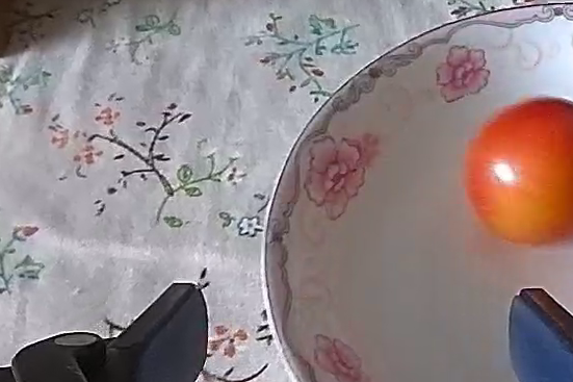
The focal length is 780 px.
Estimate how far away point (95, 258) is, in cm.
24.5
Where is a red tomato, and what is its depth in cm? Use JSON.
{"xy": [535, 170], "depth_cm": 21.1}
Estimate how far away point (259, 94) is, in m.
0.298
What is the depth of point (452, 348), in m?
0.205
